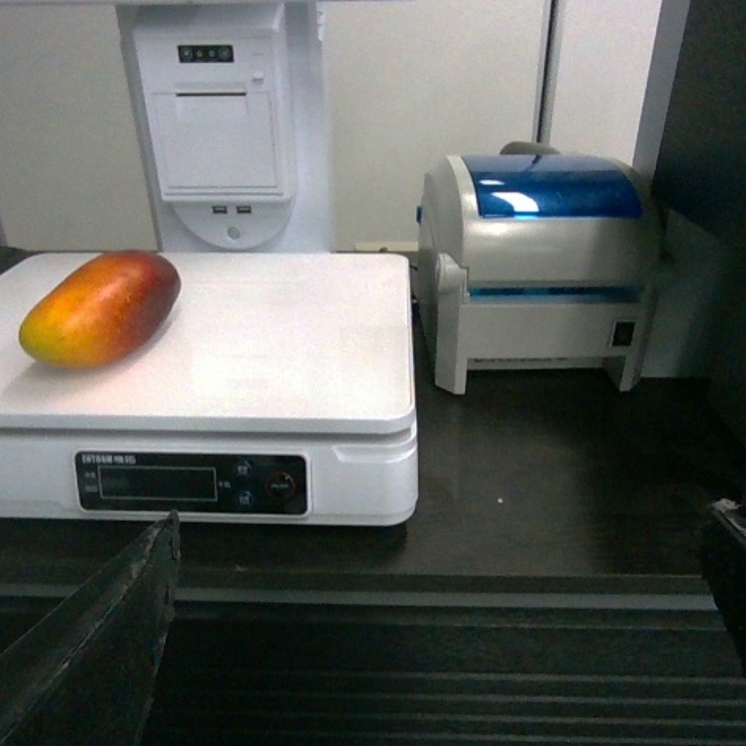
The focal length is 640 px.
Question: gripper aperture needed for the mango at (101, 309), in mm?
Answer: 60

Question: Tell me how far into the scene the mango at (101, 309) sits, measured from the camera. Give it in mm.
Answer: 372

